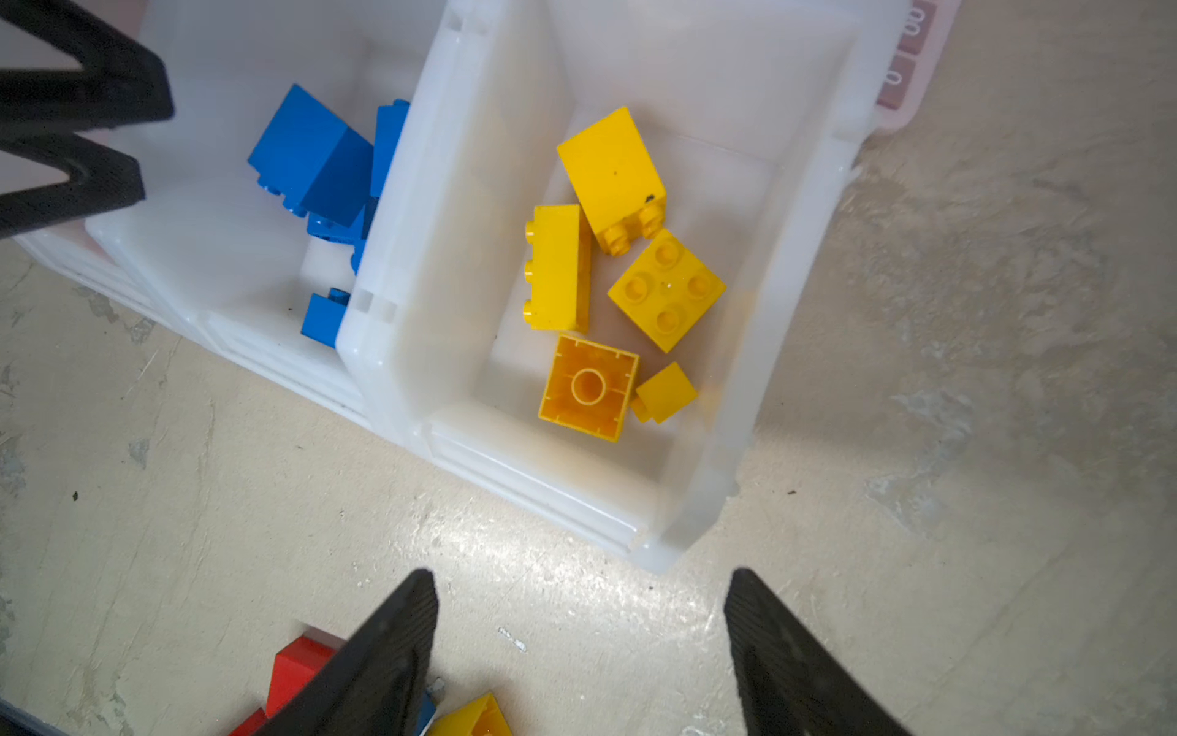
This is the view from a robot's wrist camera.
Q: Tell me if the yellow lego located at (618, 187) would slide into a 2 centimeters opening without touching the sides.
A: Nope.
